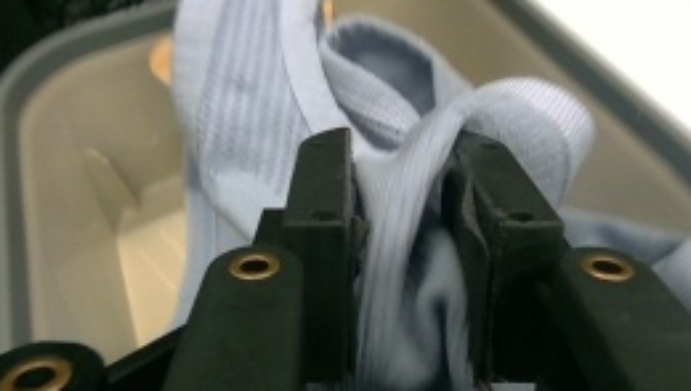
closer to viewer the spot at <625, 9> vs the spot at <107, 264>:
The spot at <107, 264>
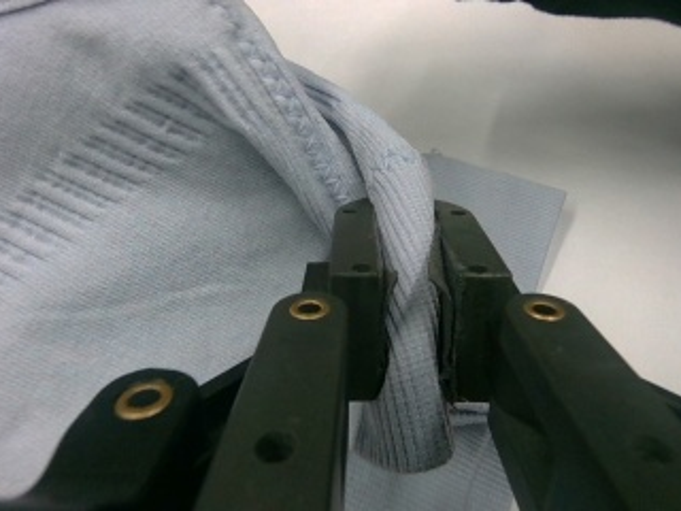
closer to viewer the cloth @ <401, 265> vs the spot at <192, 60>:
The cloth @ <401, 265>
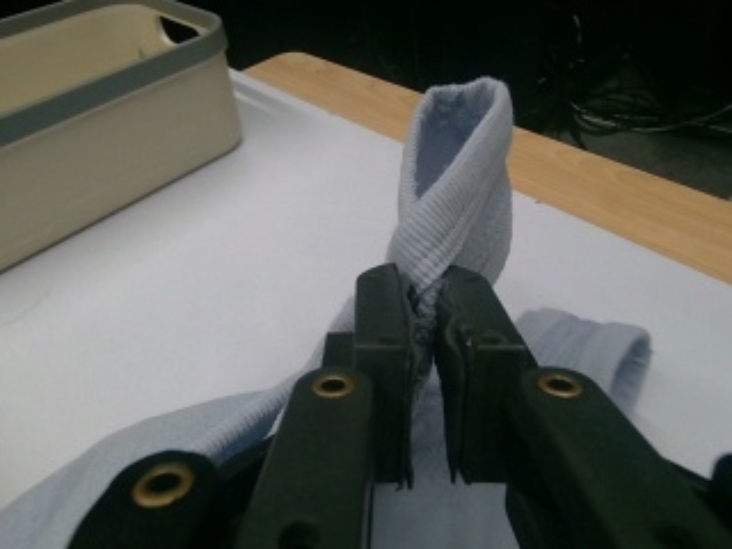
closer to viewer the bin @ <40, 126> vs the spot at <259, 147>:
The bin @ <40, 126>
